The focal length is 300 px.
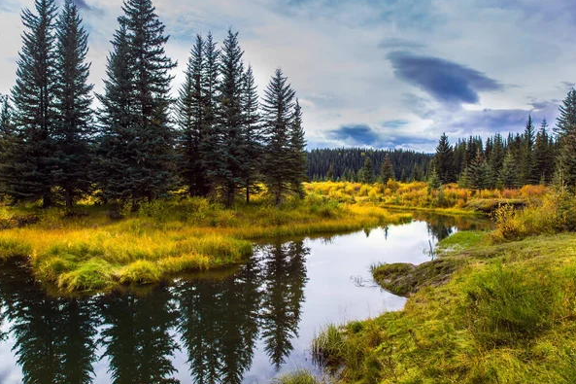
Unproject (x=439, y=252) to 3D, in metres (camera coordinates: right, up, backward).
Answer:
(7.42, -2.95, -14.71)

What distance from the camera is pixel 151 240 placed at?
13.6 metres

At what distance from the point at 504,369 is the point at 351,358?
264cm

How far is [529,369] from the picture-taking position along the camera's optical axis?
10.6 ft

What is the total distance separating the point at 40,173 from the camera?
19.8 meters

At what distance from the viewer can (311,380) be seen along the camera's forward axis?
4.86 meters

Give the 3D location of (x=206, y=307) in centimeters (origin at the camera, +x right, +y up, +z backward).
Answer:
(-228, -323, -837)

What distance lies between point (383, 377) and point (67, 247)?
1238 cm

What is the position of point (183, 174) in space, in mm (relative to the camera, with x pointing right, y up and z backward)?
(-8945, 1487, -25528)

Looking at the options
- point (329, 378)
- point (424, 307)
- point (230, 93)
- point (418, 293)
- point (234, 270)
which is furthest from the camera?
point (230, 93)

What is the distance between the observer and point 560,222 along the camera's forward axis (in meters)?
11.2

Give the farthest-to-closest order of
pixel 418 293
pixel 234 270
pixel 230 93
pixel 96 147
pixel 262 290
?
pixel 230 93 → pixel 96 147 → pixel 234 270 → pixel 262 290 → pixel 418 293

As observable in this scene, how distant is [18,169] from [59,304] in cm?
1640

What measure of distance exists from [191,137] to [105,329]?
2067 cm

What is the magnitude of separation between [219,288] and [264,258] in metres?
4.32

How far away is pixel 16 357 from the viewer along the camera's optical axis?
594cm

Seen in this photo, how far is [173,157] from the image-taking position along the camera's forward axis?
20794 millimetres

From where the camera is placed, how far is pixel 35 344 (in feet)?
20.8

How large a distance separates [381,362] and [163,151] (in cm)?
2027

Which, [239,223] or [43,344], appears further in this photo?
[239,223]

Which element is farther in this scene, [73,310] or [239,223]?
[239,223]

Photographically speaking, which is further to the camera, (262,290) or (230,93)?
(230,93)

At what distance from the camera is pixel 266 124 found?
26238mm
